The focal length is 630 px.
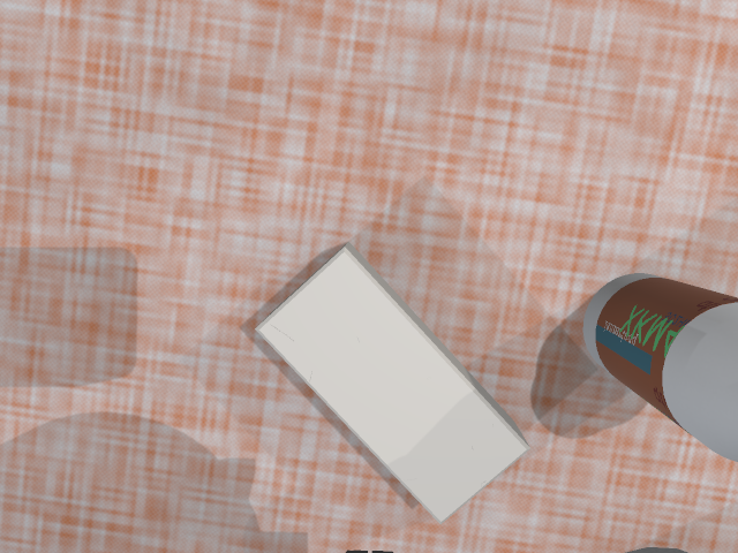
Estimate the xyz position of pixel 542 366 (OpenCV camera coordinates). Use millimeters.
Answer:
(71, 37, 258)

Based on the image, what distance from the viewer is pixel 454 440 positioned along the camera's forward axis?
23.0 centimetres

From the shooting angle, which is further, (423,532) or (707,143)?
(423,532)

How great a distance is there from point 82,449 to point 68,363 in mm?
38

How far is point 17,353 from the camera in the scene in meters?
0.26

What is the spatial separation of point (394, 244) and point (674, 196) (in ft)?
0.37

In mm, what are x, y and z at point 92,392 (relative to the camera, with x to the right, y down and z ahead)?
(-115, 48, 263)

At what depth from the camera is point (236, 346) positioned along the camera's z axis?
25.9 centimetres

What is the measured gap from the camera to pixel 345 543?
26.9 cm

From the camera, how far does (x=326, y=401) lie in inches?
9.02

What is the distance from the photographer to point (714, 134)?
0.806 feet

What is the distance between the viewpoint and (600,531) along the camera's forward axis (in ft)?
0.87

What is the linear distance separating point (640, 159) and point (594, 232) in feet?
0.11

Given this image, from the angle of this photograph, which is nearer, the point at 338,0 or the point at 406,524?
the point at 338,0

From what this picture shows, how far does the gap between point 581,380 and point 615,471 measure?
0.137ft

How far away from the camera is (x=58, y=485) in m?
0.27
